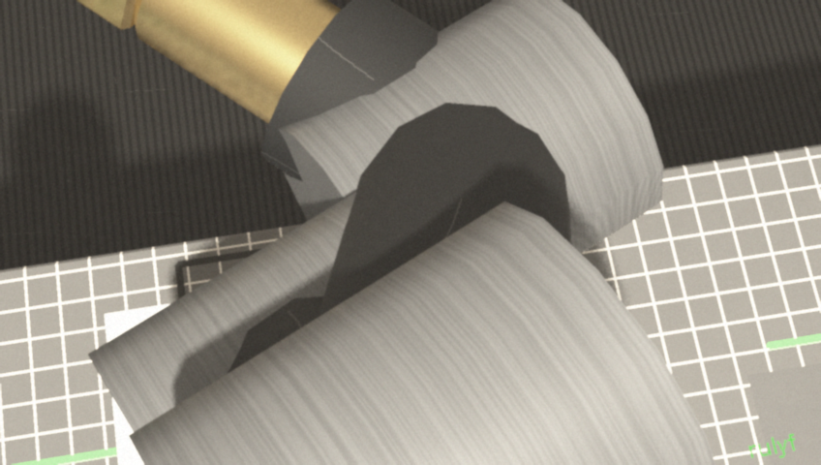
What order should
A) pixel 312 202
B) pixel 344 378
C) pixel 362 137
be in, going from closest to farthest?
pixel 344 378, pixel 362 137, pixel 312 202

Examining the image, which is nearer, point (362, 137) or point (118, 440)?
point (362, 137)

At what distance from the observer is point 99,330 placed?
71.2cm

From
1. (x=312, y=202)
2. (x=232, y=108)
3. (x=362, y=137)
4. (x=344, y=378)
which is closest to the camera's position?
(x=344, y=378)

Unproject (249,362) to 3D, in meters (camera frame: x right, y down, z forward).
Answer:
(-0.040, 0.033, 0.373)

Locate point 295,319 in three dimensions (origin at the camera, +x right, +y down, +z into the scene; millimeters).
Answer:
(-35, 26, 447)

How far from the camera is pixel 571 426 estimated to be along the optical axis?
341 millimetres

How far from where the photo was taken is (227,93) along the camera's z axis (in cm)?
59.1

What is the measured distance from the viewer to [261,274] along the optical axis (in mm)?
484

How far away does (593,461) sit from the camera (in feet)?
1.123

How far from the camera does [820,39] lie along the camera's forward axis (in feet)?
6.043

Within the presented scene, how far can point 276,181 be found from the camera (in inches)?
69.70

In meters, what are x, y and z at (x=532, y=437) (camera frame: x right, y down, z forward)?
(0.028, 0.047, 0.339)

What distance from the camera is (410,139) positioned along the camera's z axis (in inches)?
20.41

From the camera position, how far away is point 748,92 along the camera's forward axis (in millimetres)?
1814

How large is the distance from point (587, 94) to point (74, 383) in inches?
11.79

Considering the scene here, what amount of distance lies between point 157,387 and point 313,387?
0.125m

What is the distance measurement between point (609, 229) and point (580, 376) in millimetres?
235

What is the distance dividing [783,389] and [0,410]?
36.8 centimetres

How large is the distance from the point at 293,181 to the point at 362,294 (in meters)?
0.226

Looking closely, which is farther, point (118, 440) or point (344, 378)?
point (118, 440)

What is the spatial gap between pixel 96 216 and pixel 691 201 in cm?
113.8
